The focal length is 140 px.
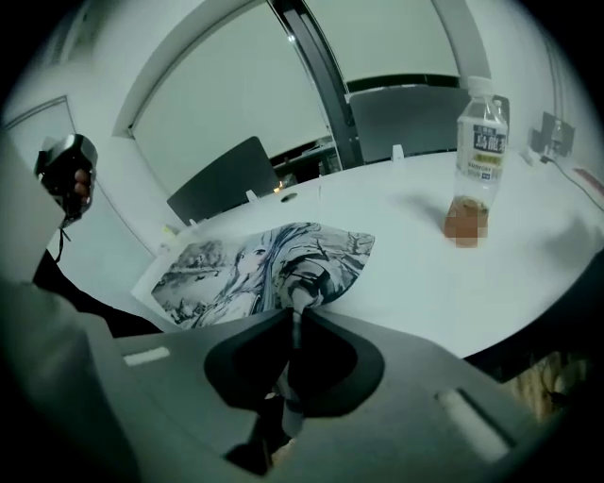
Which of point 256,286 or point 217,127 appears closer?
point 256,286

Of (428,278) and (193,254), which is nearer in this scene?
(428,278)

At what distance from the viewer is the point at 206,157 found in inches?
27.13

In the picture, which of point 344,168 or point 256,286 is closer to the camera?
point 256,286

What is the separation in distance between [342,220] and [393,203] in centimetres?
12.1

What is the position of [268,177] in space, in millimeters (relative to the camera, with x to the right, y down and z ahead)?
(-133, -258, 572)

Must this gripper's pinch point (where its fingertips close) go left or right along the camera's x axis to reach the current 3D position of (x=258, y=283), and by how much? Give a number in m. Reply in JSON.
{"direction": "left", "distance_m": 0.072}

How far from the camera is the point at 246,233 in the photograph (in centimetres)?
43.3

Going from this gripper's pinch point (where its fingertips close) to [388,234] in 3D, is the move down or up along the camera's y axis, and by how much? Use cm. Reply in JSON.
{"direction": "up", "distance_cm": 6.0}

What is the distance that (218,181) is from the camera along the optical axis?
60.8 cm

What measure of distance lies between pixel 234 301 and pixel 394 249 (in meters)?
0.30

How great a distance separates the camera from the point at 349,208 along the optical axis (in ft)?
1.06

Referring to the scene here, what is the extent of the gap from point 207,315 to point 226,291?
6.7 centimetres

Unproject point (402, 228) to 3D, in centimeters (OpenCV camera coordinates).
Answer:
(18.0, -1.7, 21.8)

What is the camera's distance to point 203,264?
0.40 metres

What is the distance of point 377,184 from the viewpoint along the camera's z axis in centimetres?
35.5

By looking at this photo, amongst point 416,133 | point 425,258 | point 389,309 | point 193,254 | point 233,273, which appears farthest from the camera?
point 193,254

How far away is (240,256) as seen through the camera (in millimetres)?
353

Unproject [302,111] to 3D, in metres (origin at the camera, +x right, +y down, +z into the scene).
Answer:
(0.012, -0.571, 0.518)

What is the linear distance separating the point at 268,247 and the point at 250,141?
0.44 meters

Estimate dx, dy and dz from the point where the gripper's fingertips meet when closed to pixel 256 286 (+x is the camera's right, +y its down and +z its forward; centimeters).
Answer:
(-7.5, 3.7, 14.9)

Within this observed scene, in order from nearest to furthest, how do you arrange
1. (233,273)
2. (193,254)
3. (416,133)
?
1. (233,273)
2. (416,133)
3. (193,254)

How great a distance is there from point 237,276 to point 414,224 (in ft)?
1.21

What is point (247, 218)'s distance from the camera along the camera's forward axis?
0.53m

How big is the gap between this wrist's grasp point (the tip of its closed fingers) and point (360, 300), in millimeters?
104

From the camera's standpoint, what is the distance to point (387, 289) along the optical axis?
161 millimetres

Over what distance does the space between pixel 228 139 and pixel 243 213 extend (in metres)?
0.44
